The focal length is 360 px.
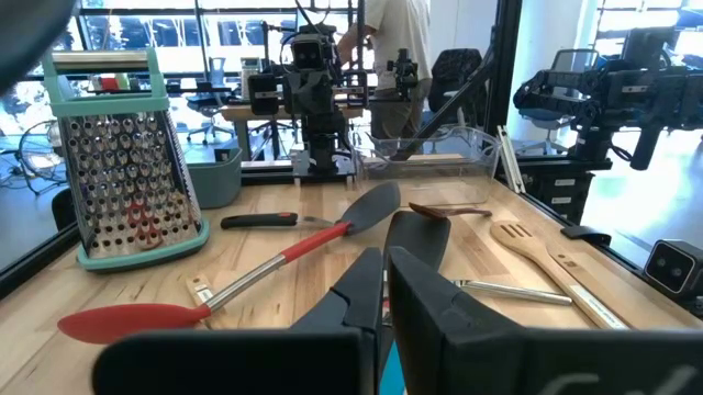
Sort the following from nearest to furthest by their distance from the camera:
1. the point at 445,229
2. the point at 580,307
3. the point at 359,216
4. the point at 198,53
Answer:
the point at 580,307, the point at 445,229, the point at 359,216, the point at 198,53

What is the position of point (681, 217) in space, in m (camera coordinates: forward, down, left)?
(2.460, 0.116, -2.292)

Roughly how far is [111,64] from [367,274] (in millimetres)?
457

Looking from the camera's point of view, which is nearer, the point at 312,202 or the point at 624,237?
the point at 312,202

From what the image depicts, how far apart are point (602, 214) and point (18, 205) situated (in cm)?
463.5

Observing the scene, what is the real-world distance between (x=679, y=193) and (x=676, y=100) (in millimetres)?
3053

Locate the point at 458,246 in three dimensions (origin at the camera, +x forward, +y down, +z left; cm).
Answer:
(48.7, 6.2, -14.3)

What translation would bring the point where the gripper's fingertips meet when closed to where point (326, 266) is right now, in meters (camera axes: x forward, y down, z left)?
(0.338, 0.063, 0.044)

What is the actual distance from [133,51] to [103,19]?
4853 millimetres

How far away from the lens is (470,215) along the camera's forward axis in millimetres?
580

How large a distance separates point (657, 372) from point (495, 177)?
2.541ft

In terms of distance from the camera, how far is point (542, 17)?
3719 millimetres

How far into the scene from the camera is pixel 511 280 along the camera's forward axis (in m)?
0.41

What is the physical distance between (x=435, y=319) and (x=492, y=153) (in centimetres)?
67.5

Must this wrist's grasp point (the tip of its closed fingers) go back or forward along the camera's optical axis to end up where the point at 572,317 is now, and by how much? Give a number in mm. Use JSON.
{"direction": "forward", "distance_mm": 239}

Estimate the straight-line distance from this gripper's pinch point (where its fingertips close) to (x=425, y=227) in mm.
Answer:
355

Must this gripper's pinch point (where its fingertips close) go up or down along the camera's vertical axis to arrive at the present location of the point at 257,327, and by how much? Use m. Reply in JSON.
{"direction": "down", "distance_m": 0.104}

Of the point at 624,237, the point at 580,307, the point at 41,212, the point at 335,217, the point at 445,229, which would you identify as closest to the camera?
the point at 580,307

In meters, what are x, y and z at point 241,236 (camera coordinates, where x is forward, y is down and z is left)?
(0.525, 0.052, 0.166)

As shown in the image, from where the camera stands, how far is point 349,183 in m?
0.73

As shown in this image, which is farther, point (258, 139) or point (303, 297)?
point (258, 139)

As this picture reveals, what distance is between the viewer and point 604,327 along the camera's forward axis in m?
0.33

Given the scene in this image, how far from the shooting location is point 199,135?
459.0 cm

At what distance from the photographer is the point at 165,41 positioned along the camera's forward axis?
4.14 metres

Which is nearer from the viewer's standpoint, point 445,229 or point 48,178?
point 445,229

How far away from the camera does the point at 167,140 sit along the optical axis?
428mm

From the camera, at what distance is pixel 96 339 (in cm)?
28.0
